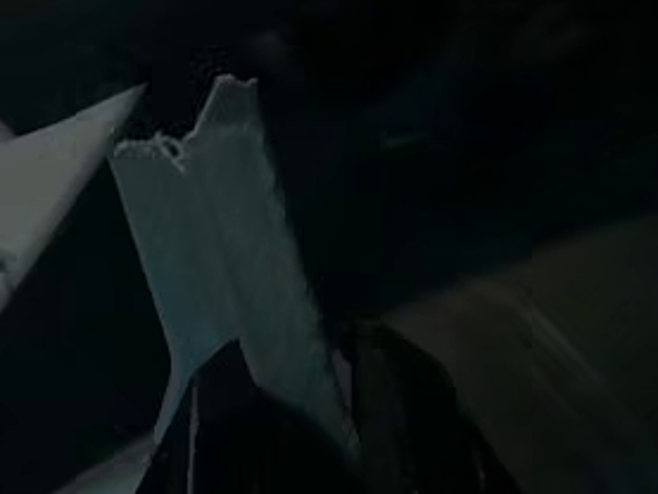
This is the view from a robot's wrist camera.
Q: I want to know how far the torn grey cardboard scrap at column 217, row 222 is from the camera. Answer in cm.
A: Close to 9.8 centimeters.
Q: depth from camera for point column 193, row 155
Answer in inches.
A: Approximately 3.9 inches.
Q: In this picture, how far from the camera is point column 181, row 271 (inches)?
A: Maybe 4.0 inches.
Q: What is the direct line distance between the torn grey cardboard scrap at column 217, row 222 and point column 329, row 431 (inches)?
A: approx 0.9 inches
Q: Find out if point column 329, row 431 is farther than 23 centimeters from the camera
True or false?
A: false
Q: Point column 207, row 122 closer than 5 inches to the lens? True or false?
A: true
